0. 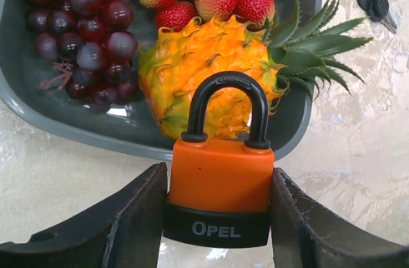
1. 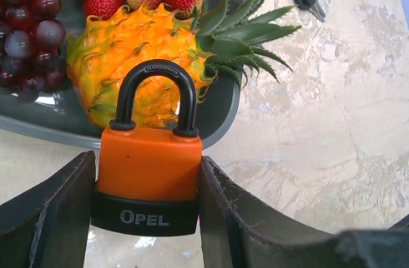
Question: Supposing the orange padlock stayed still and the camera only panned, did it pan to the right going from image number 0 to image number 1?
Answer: yes

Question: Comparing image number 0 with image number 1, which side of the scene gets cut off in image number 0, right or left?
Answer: right

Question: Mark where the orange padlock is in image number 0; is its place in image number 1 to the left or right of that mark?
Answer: left

